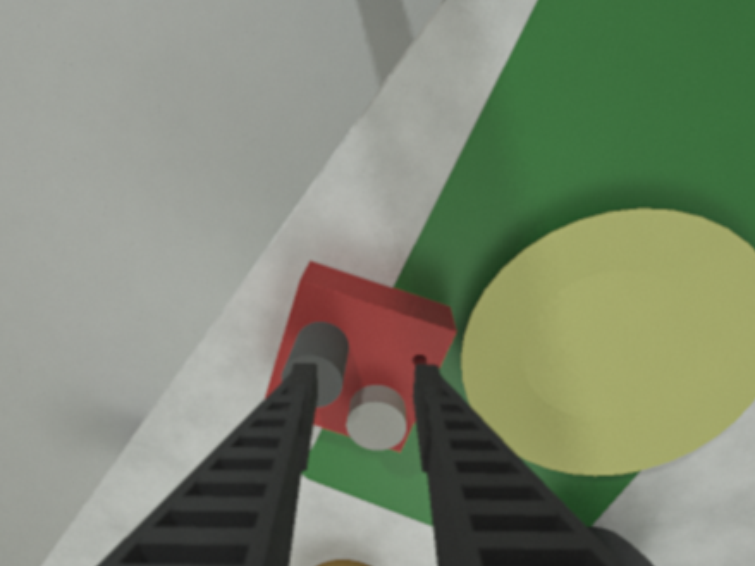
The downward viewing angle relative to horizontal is 67°.
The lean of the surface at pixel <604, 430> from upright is 71°.
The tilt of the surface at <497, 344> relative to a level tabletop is 14°.
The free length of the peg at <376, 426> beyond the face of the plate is 0.8 in.
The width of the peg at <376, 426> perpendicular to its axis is 1.7 in.
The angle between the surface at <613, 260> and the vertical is 71°.
